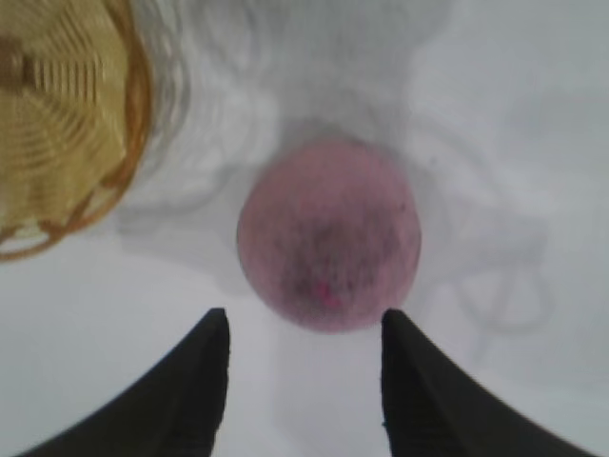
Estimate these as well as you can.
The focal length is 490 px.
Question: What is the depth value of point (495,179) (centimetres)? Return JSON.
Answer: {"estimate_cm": 19.4}

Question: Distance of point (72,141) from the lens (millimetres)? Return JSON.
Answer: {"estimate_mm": 180}

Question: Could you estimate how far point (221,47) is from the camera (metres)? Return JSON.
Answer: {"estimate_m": 0.185}

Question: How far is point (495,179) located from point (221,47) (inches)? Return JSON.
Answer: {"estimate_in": 4.6}

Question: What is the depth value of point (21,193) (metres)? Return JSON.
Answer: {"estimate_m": 0.188}

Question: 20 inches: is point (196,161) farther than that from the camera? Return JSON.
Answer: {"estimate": false}

